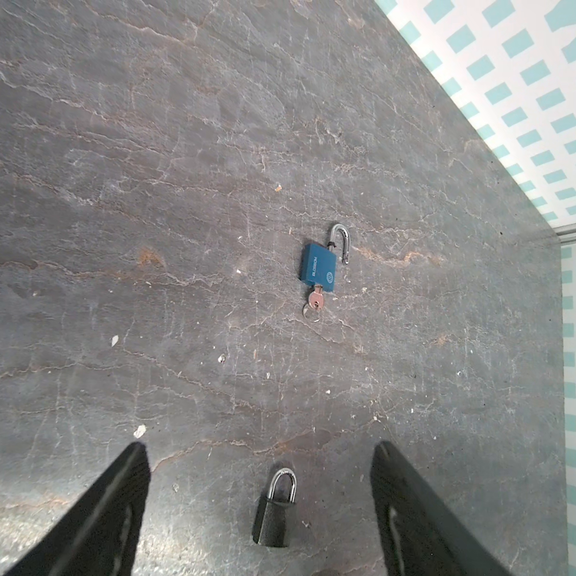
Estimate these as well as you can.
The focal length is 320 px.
**Question:** Tell the distance of the fingers tips to the blue padlock at (318, 269). Use inches. Format: JSON
**Answer:** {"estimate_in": 8.9}

